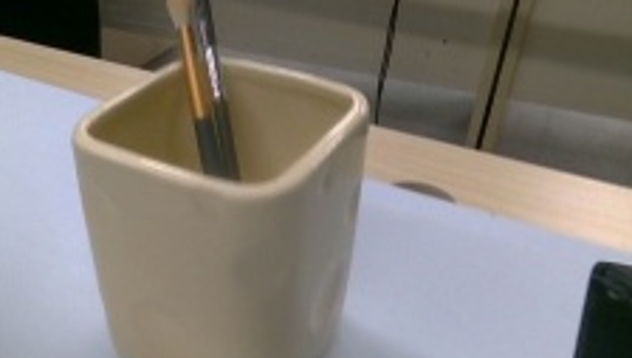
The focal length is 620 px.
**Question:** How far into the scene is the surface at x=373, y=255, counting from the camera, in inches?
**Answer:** 12.7 inches.

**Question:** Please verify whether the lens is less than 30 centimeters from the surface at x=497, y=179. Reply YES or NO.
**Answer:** NO.

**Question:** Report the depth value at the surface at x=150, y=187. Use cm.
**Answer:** 17.8 centimeters.

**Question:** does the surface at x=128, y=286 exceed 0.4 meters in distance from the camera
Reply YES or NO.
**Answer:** NO.

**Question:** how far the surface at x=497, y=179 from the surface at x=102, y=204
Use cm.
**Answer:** 30.5 centimeters.

